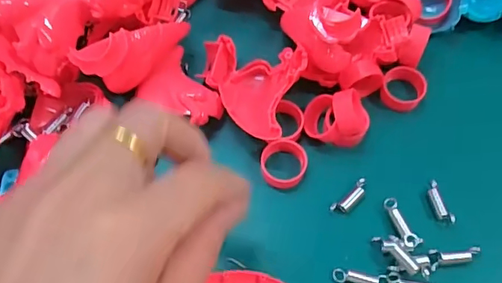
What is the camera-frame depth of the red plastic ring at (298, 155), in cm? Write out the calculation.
Edges: (283, 139), (283, 189)
Actual size across the line of sight ≈ 2.8 cm
Size in the image = 189 - 139 = 50 px
Focal length ≈ 490 px
Depth = focal length * actual size / size in the image = 490 * 2.8 / 50 = 27.4 cm
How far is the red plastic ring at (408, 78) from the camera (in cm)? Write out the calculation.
Edges: (379, 88), (427, 88)
Actual size across the line of sight ≈ 2.9 cm
Size in the image = 427 - 379 = 48 px
Depth = focal length * actual size / size in the image = 490 * 2.9 / 48 = 29.6 cm
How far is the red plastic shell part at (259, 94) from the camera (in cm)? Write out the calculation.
Edges: (198, 76), (299, 76)
Actual size across the line of sight ≈ 5.8 cm
Size in the image = 299 - 198 = 101 px
Depth = focal length * actual size / size in the image = 490 * 5.8 / 101 = 28.1 cm
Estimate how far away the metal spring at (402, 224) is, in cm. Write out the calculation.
Edges: (385, 199), (416, 246)
Actual size across the line of sight ≈ 3.0 cm
Size in the image = sqrt((416 - 385)^2 + (246 - 199)^2) = 56 px
Depth = focal length * actual size / size in the image = 490 * 3.0 / 56 = 26.2 cm
